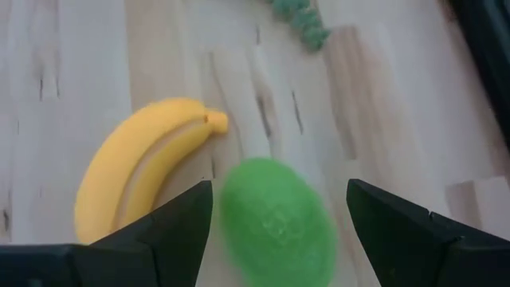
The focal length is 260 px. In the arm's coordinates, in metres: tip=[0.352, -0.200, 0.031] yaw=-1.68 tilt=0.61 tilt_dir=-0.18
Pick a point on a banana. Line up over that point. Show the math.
Banana: pixel (143, 179)
Where the gripper would land: (275, 192)
Error right in the image ≈ -0.064 m
Error up in the image ≈ 0.005 m
Image right, in the arm's axes = (cos(yaw), sin(yaw)) = (cos(-1.68), sin(-1.68)) = (-0.109, -0.994)
Image up, in the arm's axes = (-sin(yaw), cos(yaw)) = (0.994, -0.109)
Move = error right × image right + error up × image up = -0.064 × (-0.109, -0.994) + 0.005 × (0.994, -0.109) = (0.012, 0.063) m
Target = tip + move = (0.352, -0.200) + (0.012, 0.063) = (0.364, -0.137) m
Distance to move = √(0.012² + 0.063²) = 0.064 m
Lined up before the move (within 0.02 m)? 0.064 ≥ 0.02, so no
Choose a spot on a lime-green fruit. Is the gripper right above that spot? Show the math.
Lime-green fruit: pixel (275, 219)
Where the gripper would land: (275, 192)
Error right in the image ≈ -0.001 m
Error up in the image ≈ -0.013 m
Image right, in the arm's axes = (cos(yaw), sin(yaw)) = (cos(-1.68), sin(-1.68)) = (-0.109, -0.994)
Image up, in the arm's axes = (-sin(yaw), cos(yaw)) = (0.994, -0.109)
Move = error right × image right + error up × image up = -0.001 × (-0.109, -0.994) + (-0.013) × (0.994, -0.109) = (-0.013, 0.002) m
Target = tip + move = (0.352, -0.200) + (-0.013, 0.002) = (0.339, -0.198) m
Distance to move = √((-0.013)² + 0.002²) = 0.013 m
Lined up (within 0.02 m)? 0.013 < 0.02, so yes
